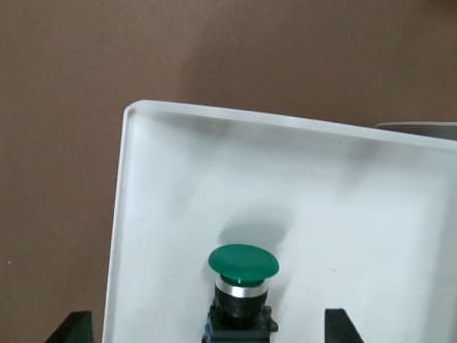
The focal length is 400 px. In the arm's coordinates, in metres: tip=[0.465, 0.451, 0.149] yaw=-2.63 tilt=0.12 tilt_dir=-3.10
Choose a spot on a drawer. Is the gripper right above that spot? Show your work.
Drawer: pixel (161, 233)
Going straight down, the gripper lands at: (202, 256)
Gap right in the image ≈ -0.023 m
Gap up in the image ≈ 0.015 m
Image right, in the arm's axes = (cos(yaw), sin(yaw)) = (cos(-2.63), sin(-2.63)) = (-0.872, -0.490)
Image up, in the arm's axes = (-sin(yaw), cos(yaw)) = (0.490, -0.872)
Move = gap right × image right + gap up × image up = -0.023 × (-0.872, -0.490) + 0.015 × (0.490, -0.872) = (0.027, -0.002) m
New position = tip + move = (0.465, 0.451) + (0.027, -0.002) = (0.492, 0.449) m
Distance to move = √(0.027² + (-0.002)²) = 0.027 m
Lined up (within 0.02 m)? 0.027 ≥ 0.02, so no
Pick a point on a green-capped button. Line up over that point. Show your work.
Green-capped button: pixel (242, 320)
Going straight down, the gripper lands at: (202, 256)
Gap right in the image ≈ 0.019 m
Gap up in the image ≈ -0.027 m
Image right, in the arm's axes = (cos(yaw), sin(yaw)) = (cos(-2.63), sin(-2.63)) = (-0.872, -0.490)
Image up, in the arm's axes = (-sin(yaw), cos(yaw)) = (0.490, -0.872)
Move = gap right × image right + gap up × image up = 0.019 × (-0.872, -0.490) + (-0.027) × (0.490, -0.872) = (-0.030, 0.014) m
New position = tip + move = (0.465, 0.451) + (-0.030, 0.014) = (0.435, 0.465) m
Distance to move = √((-0.030)² + 0.014²) = 0.033 m
Lined up before the move (within 0.02 m)? 0.033 ≥ 0.02, so no
